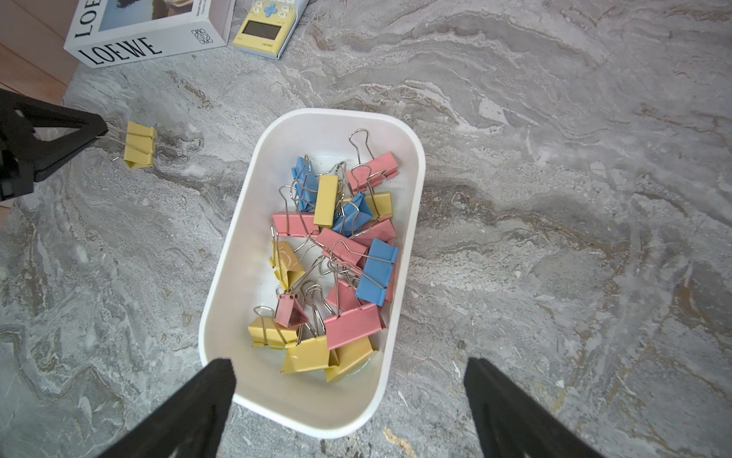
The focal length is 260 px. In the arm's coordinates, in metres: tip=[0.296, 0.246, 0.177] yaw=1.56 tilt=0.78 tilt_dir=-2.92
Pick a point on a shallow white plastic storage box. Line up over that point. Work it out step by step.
Shallow white plastic storage box: pixel (244, 258)
Going straight down, the gripper lands at: (383, 339)
Gap right in the image ≈ -0.138 m
Gap up in the image ≈ 0.065 m
Image right, in the arm's axes = (cos(yaw), sin(yaw)) = (cos(1.56), sin(1.56)) = (0.011, 1.000)
Image up, in the arm's axes = (-sin(yaw), cos(yaw)) = (-1.000, 0.011)
Move = gap right * image right + gap up * image up = -0.138 * (0.011, 1.000) + 0.065 * (-1.000, 0.011) = (-0.067, -0.137) m
Goal = tip + move = (0.296, 0.246) + (-0.067, -0.137) = (0.229, 0.109) m
Distance to move = sqrt((-0.067)^2 + (-0.137)^2) = 0.153 m
Lined up before the move (within 0.02 m)? 0.153 >= 0.02, so no
